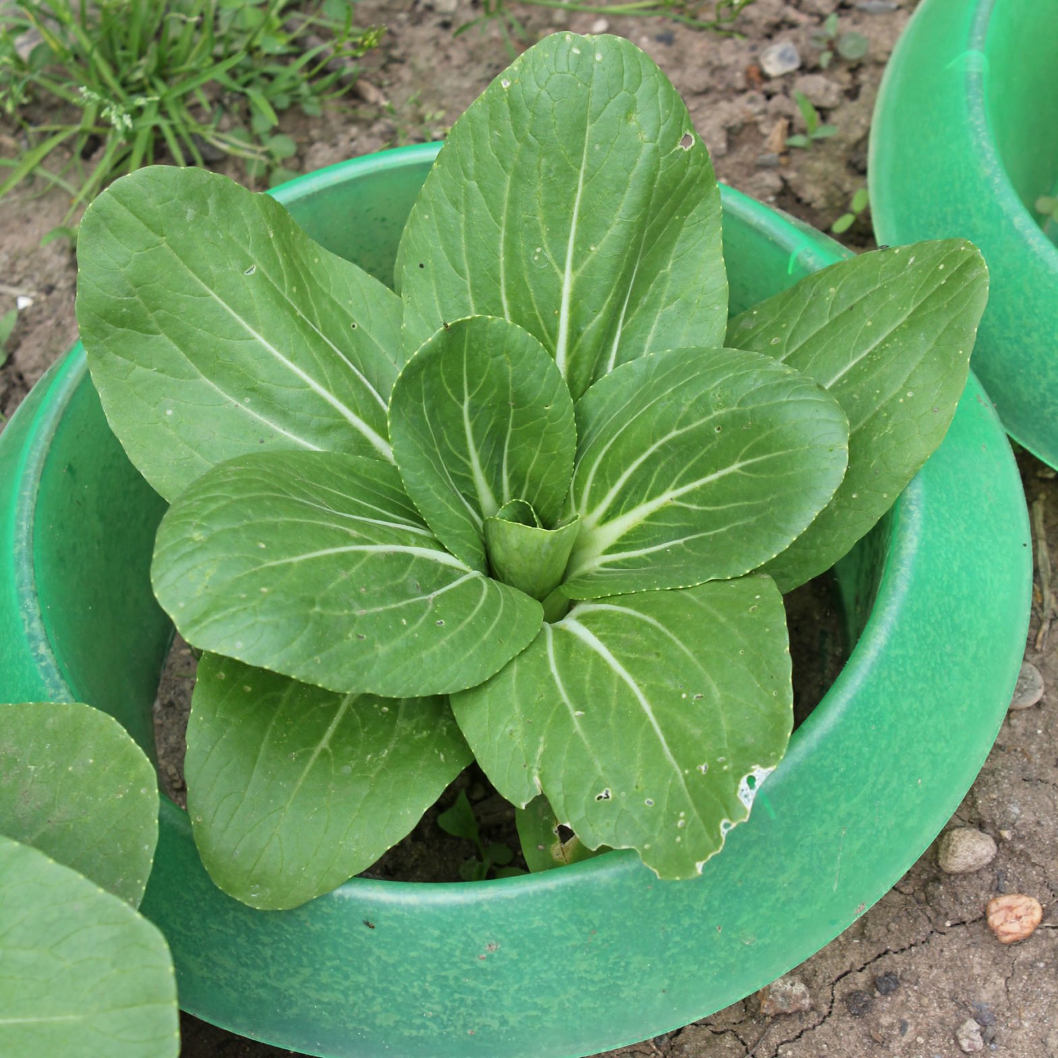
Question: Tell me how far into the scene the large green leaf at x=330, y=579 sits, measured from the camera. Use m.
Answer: Approximately 0.450 m.

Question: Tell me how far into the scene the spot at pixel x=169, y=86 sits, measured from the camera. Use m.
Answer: Approximately 0.791 m.

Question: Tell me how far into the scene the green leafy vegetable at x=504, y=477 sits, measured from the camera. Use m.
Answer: Approximately 0.525 m.

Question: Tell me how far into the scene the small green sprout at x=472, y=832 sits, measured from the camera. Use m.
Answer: Approximately 0.595 m.

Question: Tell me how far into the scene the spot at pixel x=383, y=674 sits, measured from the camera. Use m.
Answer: Approximately 0.449 m.

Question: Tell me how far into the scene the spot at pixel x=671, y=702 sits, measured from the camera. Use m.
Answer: Approximately 0.463 m.

